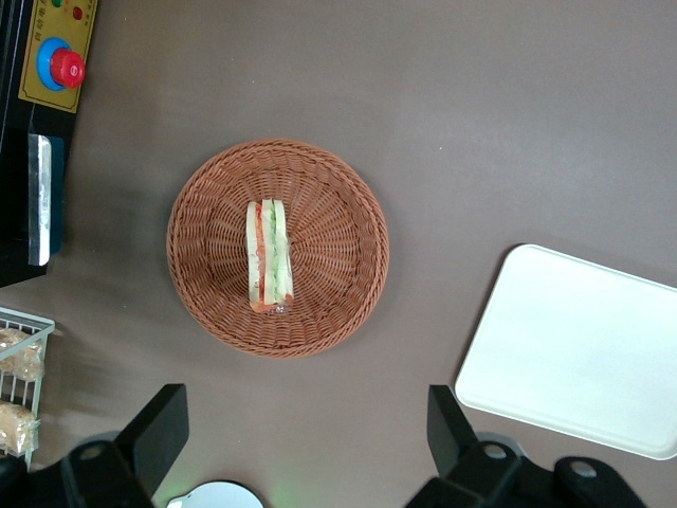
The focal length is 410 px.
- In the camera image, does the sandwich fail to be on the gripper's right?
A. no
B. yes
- B. yes
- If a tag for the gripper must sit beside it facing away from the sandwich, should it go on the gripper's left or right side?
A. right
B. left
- A. right
